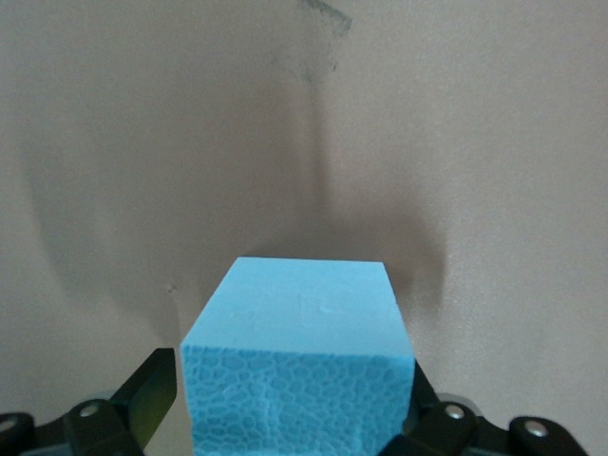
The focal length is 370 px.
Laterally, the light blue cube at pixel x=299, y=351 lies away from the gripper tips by 9 millimetres to the right.
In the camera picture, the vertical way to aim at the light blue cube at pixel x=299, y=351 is up.
